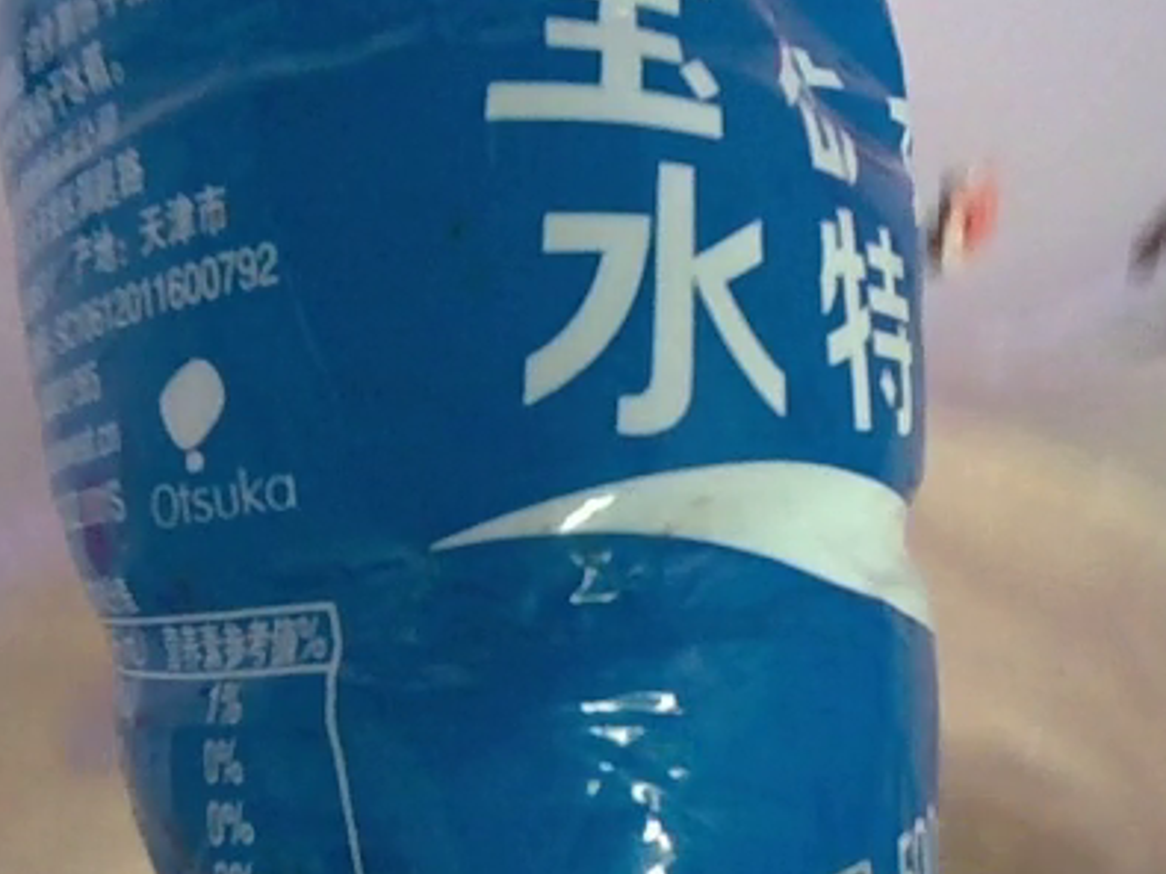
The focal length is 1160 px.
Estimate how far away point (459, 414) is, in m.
0.056
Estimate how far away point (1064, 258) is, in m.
0.521
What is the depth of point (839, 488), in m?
0.064
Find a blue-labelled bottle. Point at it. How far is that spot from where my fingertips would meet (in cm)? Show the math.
Where the fingertips would meet: pixel (597, 872), depth: about 9.5 cm
Blue-labelled bottle: pixel (456, 157), depth: about 5.6 cm
Ahead = object depth - fingertip depth = 5.6 - 9.5 = -3.9 cm
Right of the fingertips: about -0.7 cm
Down from the fingertips: about -4.7 cm
Straight-line distance = sqrt(ahead^2 + right^2 + down^2) = sqrt((-3.9)^2 + (-0.7)^2 + (-4.7)^2) = 6.1 cm
